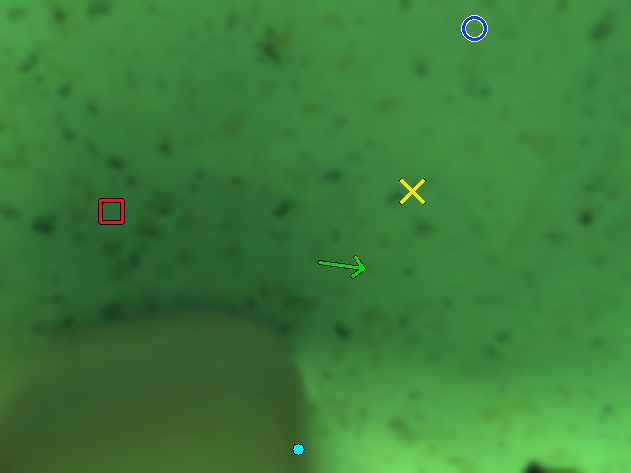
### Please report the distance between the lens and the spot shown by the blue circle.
Around 10 cm.

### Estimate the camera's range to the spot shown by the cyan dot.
It's 9 cm away.

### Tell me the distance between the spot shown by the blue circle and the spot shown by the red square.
Straight line: 6 cm.

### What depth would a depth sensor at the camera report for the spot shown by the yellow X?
The spot shown by the yellow X sits about 10 cm away.

